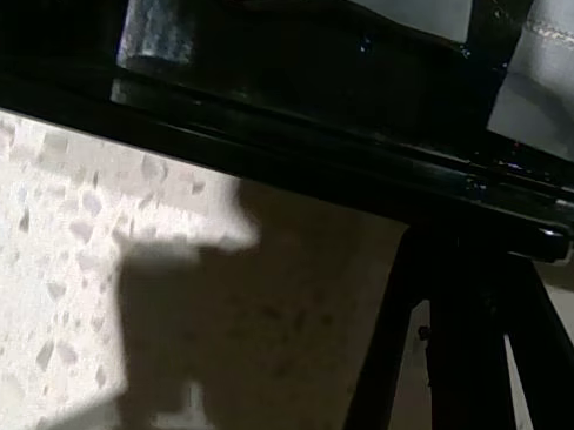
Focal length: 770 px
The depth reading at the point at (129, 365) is 16.3cm.
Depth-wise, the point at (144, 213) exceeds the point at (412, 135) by 2.2cm.
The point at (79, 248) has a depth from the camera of 16.2cm.
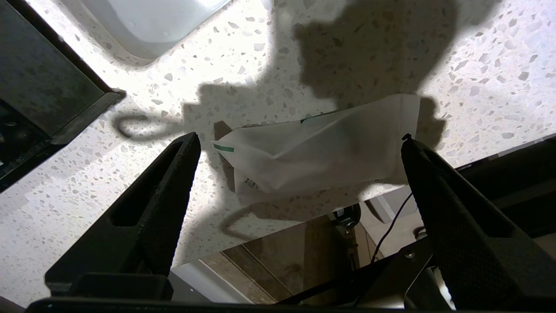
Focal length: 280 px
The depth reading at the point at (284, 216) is 18.5cm.
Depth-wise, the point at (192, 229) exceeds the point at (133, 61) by 6.2cm.
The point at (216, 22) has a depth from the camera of 12.2cm.
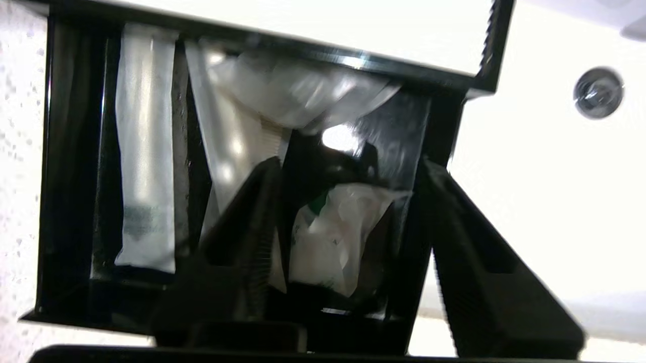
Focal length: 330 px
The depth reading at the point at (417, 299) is 18.4cm.
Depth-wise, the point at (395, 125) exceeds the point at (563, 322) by 13.3cm.
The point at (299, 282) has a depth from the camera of 20.4cm.
